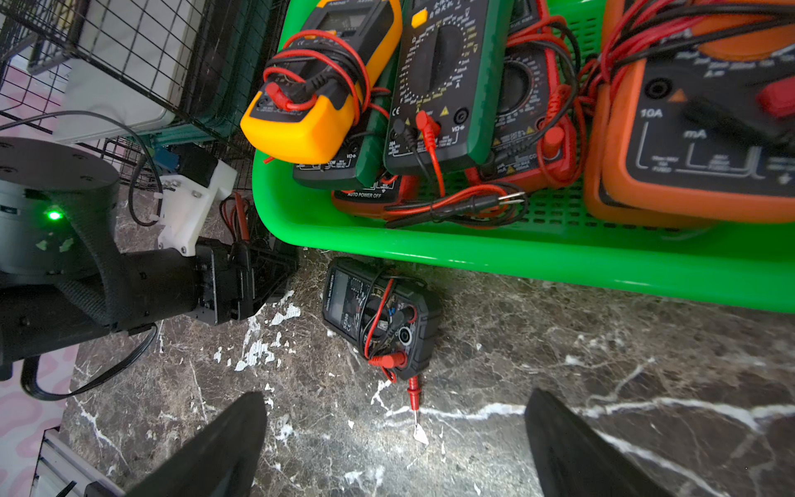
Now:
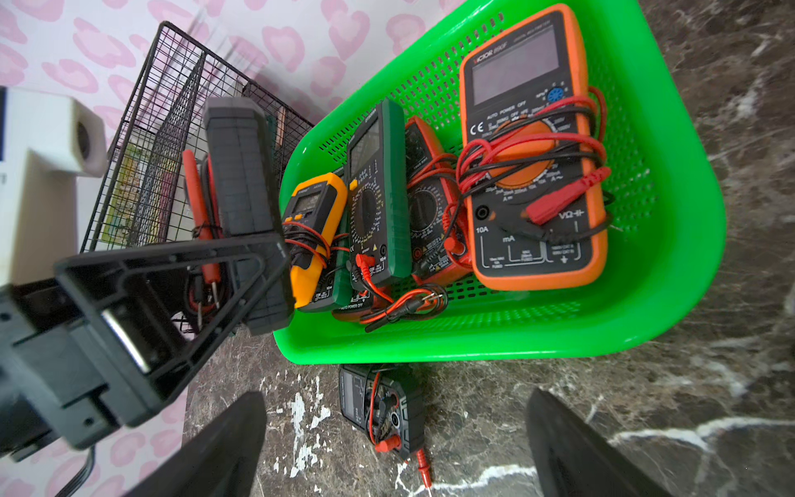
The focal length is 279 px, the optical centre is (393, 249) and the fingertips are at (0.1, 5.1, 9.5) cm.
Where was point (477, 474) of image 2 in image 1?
[477, 407]
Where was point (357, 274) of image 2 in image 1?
[405, 144]
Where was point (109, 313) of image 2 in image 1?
out of view
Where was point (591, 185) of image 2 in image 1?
out of view
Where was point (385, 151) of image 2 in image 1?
out of view
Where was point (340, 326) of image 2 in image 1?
[339, 216]
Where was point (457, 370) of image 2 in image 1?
[479, 299]
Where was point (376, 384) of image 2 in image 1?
[387, 292]
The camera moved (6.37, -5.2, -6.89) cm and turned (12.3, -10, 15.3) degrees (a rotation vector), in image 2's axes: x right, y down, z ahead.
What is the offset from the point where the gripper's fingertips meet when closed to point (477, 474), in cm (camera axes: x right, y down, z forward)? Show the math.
Same point in image 1: (477, 407)
Lens distortion: small
Without the rotation = (477, 407) rotated by (-12.3, 10, -15.3) degrees = (613, 474)
Shift in x = 613 − 477 = 136 px
Pixels from centre = 613 − 393 = 220 px
Depth = (focal length × move right − pixels from centre × move ahead) / shift = (279 × 6.37 − 220 × (-6.89)) / 136 = (1777.23 − (-1515.8)) / 136 = 3293.03 / 136 = 24.2 cm
Right of the camera ≈ 7.3 cm
Down from the camera ≈ 18.2 cm
Offset = (right, down, depth) − fingertips = (7.3, 18.2, 24.2) − (0.1, 5.1, 9.5) = (7.2, 13.1, 14.7) cm
Between the fingers? no
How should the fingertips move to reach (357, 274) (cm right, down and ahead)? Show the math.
Same point in image 1: (405, 144)
Lens distortion: small
Without the rotation = (405, 144) rotated by (-12.3, 10, -15.3) degrees = (433, 201)
Shift in x = 433 − 357 = 76 px
Pixels from centre = 433 − 393 = 40 px
Depth = (focal length × move right − pixels from centre × move ahead) / shift = (279 × 6.37 − 40 × (-6.89)) / 76 = (1777.23 − (-275.6)) / 76 = 2052.83 / 76 = 27.0 cm
Right of the camera = (x − centre x) × depth / focal length = (357 − 393) × 27.0 / 279 = -3.5 cm
Down from the camera = (y − centre y) × depth / focal length = (274 − 249) × 27.0 / 279 = 2.4 cm
Offset = (right, down, depth) − fingertips = (-3.5, 2.4, 27.0) − (0.1, 5.1, 9.5) = (-3.6, -2.7, 17.5) cm
Between the fingers? no
